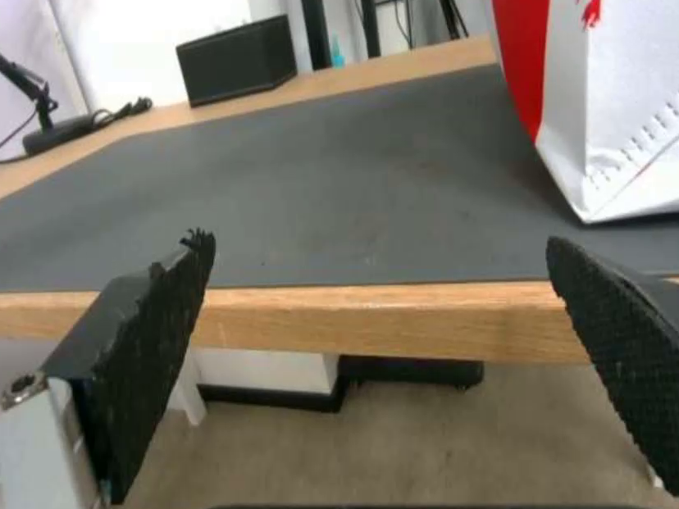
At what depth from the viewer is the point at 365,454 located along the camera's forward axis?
1110 millimetres

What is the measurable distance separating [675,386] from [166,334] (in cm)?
11.0

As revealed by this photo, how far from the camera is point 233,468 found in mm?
1190

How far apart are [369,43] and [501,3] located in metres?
1.361

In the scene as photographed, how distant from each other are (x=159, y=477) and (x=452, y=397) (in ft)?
2.945

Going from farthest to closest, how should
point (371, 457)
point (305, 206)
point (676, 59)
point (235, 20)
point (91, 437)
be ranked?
point (371, 457) > point (235, 20) > point (305, 206) > point (676, 59) > point (91, 437)

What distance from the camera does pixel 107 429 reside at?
7.7 cm

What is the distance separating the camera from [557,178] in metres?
0.217

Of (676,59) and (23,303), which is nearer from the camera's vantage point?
(676,59)

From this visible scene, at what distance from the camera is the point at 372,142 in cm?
39.4

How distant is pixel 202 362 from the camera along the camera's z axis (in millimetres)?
1381

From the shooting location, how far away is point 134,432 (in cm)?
8.5

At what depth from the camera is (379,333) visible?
21.6 cm

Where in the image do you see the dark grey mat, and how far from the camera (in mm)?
[324, 189], 335 mm

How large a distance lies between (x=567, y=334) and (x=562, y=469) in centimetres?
95.1

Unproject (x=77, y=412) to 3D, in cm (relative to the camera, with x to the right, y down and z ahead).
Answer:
(-4.8, 2.2, 7.4)

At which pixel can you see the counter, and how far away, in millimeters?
(348,320), 220 millimeters

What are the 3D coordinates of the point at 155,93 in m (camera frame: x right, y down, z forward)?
(-0.465, -0.305, 1.024)

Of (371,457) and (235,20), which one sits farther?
(371,457)

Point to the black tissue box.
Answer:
(238,58)
